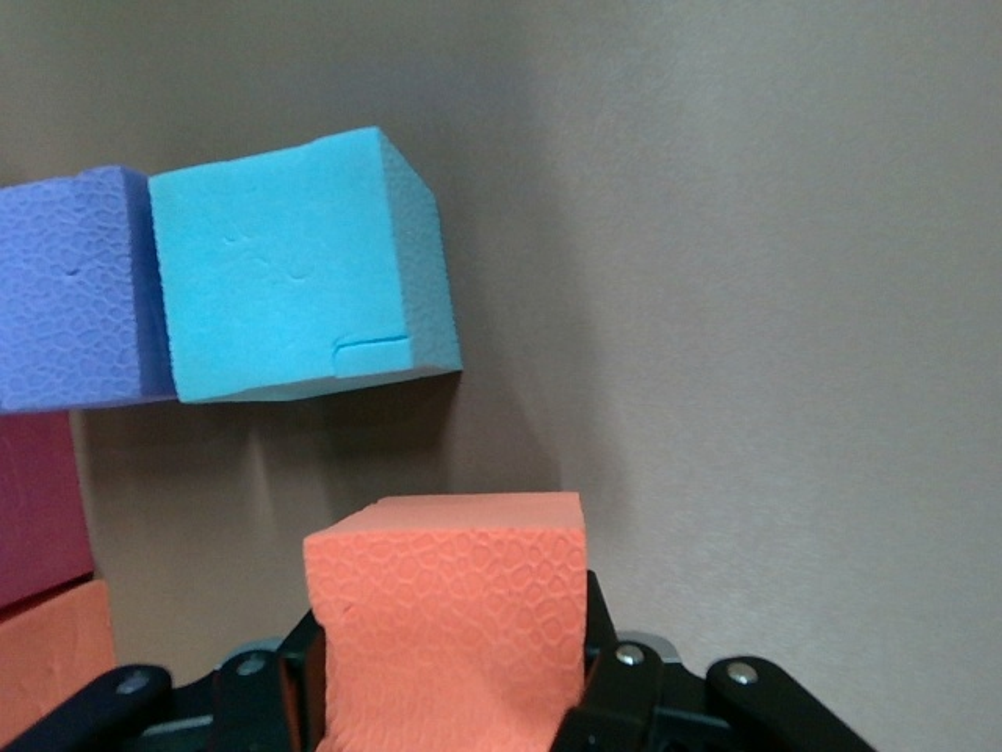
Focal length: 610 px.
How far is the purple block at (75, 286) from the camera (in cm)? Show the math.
True size ≈ 5.9 cm
Edge pixels: (65, 177), (88, 406)
Size in the image = √((88 - 65)² + (406 - 177)²) = 230 px
Distance from the camera = focal length × true size / size in the image = 610 × 5.9 / 230 = 15.6 cm
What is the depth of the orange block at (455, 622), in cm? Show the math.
True size ≈ 5.6 cm
Edge pixels: (320, 622), (584, 622)
Size in the image = 584 - 320 = 264 px
Distance from the camera = focal length × true size / size in the image = 610 × 5.6 / 264 = 12.9 cm
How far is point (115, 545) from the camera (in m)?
0.21
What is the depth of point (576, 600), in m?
0.12
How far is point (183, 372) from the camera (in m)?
0.15
